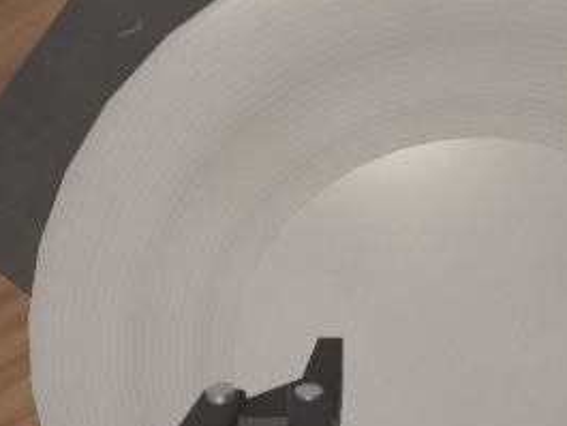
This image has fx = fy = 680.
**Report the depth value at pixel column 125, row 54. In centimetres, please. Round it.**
Pixel column 125, row 54 sits about 16 centimetres away.

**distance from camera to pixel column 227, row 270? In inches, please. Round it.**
Close to 7 inches.

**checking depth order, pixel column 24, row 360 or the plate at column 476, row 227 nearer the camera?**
The plate at column 476, row 227 is closest.

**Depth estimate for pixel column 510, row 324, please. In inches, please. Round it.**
I'd say 6 inches.

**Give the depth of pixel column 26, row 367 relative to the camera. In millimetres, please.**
Close to 193 millimetres.

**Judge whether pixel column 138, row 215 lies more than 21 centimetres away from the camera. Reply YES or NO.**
NO

